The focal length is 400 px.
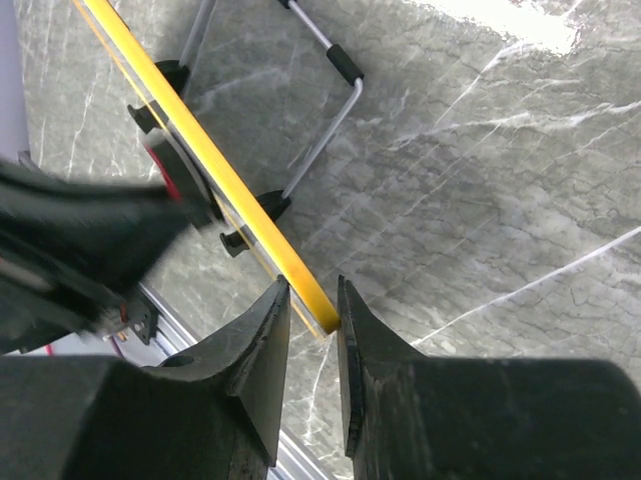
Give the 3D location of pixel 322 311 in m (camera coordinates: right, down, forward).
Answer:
(-0.002, 0.020, 0.107)

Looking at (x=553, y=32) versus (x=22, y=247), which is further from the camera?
(x=22, y=247)

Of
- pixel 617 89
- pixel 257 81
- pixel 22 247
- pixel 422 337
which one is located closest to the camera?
pixel 617 89

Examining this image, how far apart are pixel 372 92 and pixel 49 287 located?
213mm

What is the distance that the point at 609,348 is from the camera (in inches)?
7.94

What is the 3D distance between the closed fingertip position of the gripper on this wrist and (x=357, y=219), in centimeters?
13.2

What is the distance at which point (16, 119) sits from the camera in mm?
604

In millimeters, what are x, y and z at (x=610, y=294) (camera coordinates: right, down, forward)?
(141, 28, 195)

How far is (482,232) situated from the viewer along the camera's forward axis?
0.738 ft

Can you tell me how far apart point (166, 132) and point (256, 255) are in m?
0.142

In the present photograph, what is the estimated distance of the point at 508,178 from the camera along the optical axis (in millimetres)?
209

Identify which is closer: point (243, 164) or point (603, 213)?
point (603, 213)

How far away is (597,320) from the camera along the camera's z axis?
201 mm

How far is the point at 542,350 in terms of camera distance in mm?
223

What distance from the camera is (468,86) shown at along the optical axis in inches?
8.19

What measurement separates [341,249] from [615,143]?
17.4cm

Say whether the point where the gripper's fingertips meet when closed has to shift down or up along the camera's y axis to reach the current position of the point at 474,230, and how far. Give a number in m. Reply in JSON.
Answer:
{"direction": "up", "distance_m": 0.023}

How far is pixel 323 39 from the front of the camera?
0.251 meters

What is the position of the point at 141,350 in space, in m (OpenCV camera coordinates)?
(-0.264, 0.159, 0.552)

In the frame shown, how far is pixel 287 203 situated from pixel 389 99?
111 millimetres

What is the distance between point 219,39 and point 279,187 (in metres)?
0.125

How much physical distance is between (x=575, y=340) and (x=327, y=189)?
17.7 cm

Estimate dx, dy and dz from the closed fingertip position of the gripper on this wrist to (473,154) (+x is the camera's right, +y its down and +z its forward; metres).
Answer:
(0.085, -0.065, 0.067)

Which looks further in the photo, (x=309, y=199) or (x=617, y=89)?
(x=309, y=199)

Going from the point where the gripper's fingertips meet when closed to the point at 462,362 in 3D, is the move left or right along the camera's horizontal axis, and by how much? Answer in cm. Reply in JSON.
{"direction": "right", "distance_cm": 1.7}

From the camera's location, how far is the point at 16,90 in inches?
22.73

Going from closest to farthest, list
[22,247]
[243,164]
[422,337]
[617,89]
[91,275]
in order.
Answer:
[617,89] → [22,247] → [91,275] → [422,337] → [243,164]
